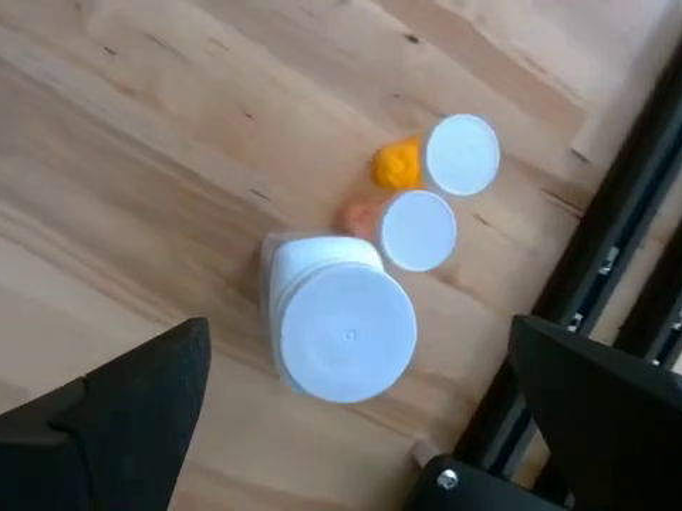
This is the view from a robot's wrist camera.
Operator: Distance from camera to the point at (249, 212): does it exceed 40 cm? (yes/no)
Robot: no
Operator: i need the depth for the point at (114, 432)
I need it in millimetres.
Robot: 65 mm
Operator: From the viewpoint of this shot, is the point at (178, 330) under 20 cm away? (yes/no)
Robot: yes
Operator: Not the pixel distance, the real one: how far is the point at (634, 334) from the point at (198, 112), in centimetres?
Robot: 24.0 cm
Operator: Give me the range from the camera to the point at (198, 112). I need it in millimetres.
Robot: 184 mm
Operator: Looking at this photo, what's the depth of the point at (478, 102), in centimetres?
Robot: 21.3 cm
